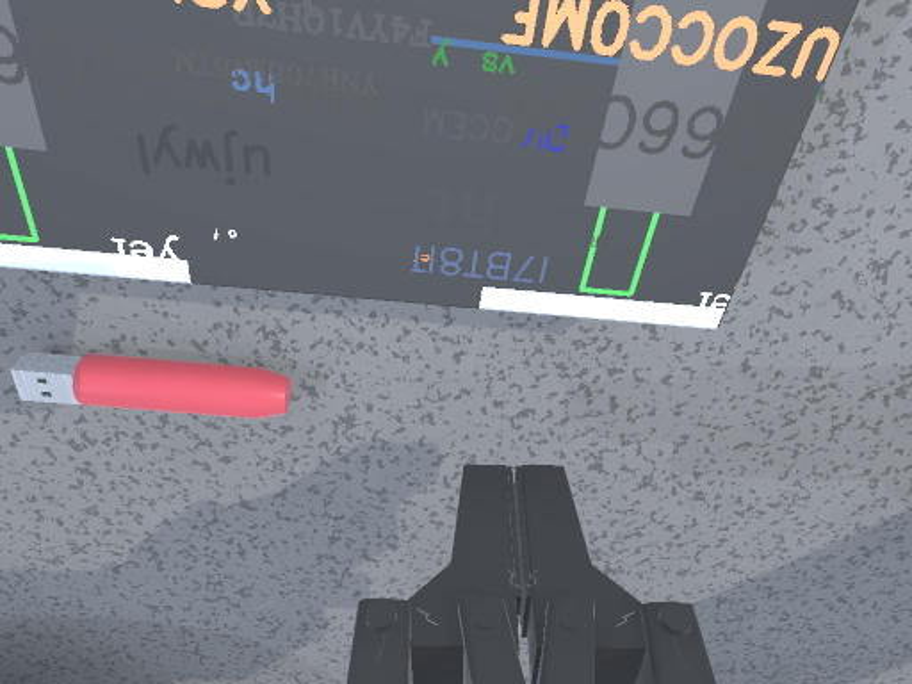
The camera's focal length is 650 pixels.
How big is the sideways gap from the hand to the plug located at (152, 385), and which way, in centimeters?
left: 7.2

Depth of the plug located at (152, 385) from the viewer, in centimeters? Digits only.
13.1

Pixel (114, 651) — how far ahead of the fingertips along the approach axis, in centimeters? Digits only.
2.3

How far must I push the gripper forward so the fingertips line up with pixel (88, 376), in centimeters? Digits only.
1.6

